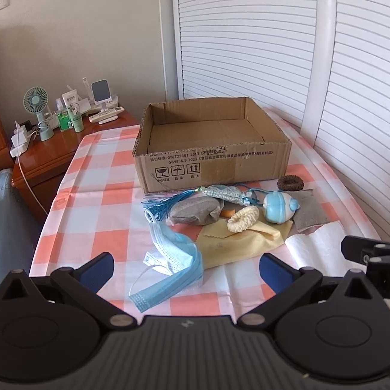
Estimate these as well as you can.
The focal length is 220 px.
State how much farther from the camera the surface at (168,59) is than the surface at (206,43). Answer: 21.3 centimetres.
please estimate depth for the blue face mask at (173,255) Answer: I'd say 24.0 centimetres.
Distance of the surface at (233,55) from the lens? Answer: About 66.5 centimetres.
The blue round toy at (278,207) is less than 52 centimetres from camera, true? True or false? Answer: True.
